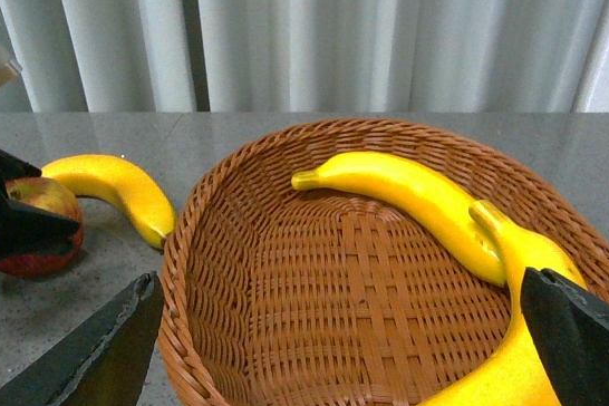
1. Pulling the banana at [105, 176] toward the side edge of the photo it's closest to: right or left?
left
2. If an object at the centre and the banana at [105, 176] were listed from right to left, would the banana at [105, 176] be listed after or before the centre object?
after
